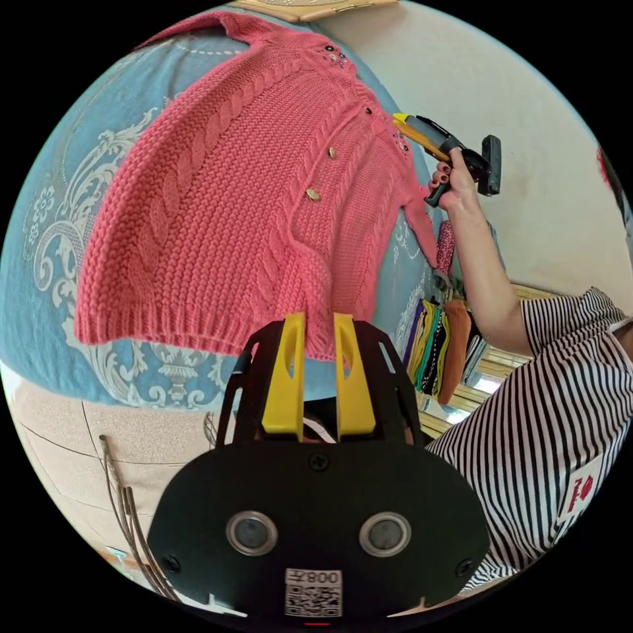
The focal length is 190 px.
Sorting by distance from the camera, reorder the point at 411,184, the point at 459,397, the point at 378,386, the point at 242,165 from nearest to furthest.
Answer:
the point at 378,386
the point at 242,165
the point at 411,184
the point at 459,397

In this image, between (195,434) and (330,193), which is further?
(195,434)

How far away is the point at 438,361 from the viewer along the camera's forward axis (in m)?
0.595

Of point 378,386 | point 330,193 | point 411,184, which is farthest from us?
point 411,184

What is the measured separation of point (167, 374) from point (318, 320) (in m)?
0.179

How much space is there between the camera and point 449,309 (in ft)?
1.921

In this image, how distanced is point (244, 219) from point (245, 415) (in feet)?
0.598

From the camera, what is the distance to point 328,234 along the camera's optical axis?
23.0cm

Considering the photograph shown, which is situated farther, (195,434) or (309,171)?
(195,434)

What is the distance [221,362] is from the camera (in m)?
0.191

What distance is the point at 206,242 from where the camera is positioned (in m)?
0.144

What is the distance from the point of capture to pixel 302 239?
0.215 metres

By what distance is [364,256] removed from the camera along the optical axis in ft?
1.062

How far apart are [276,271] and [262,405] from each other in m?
0.165

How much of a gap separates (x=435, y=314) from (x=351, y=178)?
570mm

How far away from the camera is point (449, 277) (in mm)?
716

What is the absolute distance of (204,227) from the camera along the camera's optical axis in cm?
13.9

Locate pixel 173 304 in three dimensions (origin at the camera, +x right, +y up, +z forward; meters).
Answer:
(-0.129, 0.016, 0.134)

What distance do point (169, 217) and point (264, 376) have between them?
15.6cm

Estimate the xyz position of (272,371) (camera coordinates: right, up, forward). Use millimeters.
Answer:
(-22, -22, 82)

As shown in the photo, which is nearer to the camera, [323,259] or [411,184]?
[323,259]

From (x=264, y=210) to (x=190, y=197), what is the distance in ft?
0.271

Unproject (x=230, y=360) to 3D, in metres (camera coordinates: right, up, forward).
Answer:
(-0.104, -0.044, 0.199)
